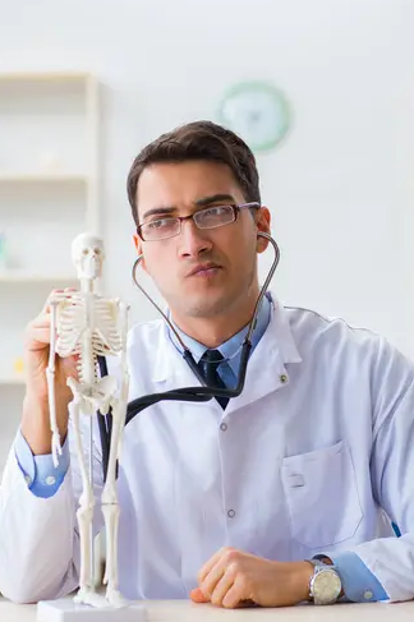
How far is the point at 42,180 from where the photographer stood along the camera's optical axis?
4387mm

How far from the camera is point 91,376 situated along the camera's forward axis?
4.68 feet

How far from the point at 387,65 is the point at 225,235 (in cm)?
284

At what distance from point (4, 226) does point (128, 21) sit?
0.95 m

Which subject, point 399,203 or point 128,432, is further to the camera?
point 399,203

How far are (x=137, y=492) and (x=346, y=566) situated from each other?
434 millimetres

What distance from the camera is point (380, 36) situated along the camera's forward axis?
4.48 metres

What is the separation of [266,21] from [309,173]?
629 mm

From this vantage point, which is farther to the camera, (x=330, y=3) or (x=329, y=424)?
(x=330, y=3)

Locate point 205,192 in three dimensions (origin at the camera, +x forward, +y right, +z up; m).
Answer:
(1.84, 0.00, 0.19)

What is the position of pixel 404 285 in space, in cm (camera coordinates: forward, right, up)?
(445, 77, 10)

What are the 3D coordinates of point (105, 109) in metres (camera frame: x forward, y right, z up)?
(4.45, -0.40, 0.79)

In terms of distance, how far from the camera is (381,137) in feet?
14.6

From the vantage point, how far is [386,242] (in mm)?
4455

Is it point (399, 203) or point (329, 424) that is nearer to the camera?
point (329, 424)

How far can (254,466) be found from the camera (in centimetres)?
185

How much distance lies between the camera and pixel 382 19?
449 cm

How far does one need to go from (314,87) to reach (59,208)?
1.10m

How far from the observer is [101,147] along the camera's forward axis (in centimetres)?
446

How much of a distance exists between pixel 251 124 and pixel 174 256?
2704 millimetres

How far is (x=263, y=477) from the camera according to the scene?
1.84 m
